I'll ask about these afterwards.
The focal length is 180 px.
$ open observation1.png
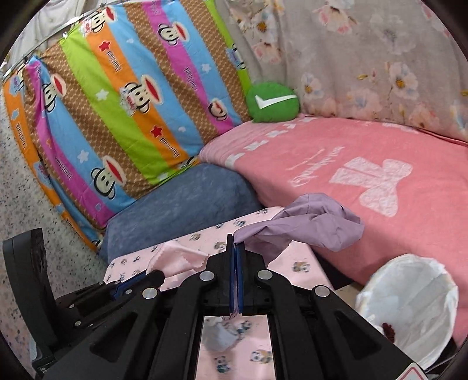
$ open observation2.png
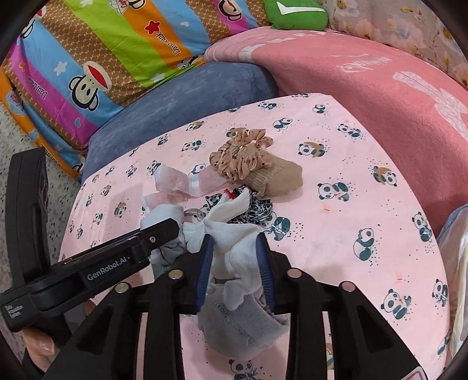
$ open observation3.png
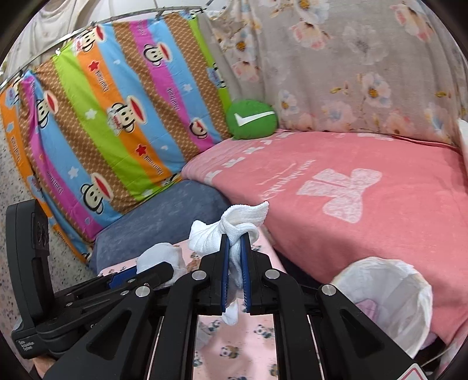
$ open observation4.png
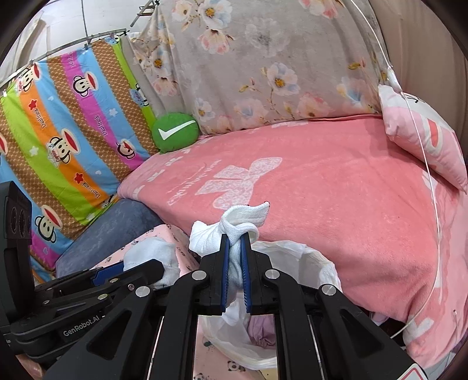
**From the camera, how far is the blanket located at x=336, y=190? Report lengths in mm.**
374mm

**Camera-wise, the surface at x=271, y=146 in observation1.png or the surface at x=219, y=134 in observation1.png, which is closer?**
the surface at x=271, y=146 in observation1.png

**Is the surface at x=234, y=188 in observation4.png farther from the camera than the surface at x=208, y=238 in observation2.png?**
yep

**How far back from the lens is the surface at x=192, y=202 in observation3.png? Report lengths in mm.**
813mm

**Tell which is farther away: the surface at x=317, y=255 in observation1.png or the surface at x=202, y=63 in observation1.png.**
the surface at x=202, y=63 in observation1.png

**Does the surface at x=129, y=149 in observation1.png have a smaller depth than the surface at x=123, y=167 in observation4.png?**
yep

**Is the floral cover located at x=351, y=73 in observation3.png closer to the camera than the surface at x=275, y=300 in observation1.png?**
nope

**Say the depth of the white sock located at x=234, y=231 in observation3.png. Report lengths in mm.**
115mm

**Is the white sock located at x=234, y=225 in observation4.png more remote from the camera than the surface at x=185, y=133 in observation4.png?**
nope

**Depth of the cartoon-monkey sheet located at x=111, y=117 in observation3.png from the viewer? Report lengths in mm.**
712mm

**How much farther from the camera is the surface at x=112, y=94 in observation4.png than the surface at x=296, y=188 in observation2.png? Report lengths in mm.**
687mm

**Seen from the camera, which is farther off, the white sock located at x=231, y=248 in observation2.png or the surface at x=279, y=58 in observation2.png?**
the surface at x=279, y=58 in observation2.png

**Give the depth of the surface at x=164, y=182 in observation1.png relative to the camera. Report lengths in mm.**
980mm

